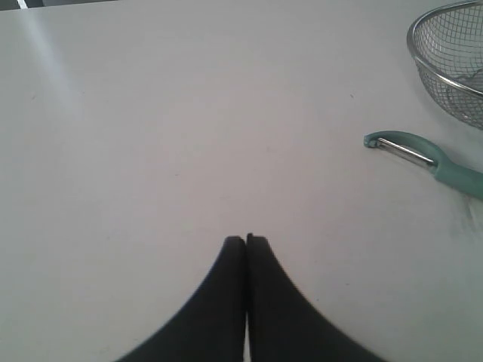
To bring the tool in line with the peeler, nudge it right.
The along-axis distance from the fingertips to the peeler works out to 22 centimeters.
Using the gripper's own axes, the move from the fingertips to the basket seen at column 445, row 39 is 23 centimeters right, 6 centimeters up and 35 centimeters forward.
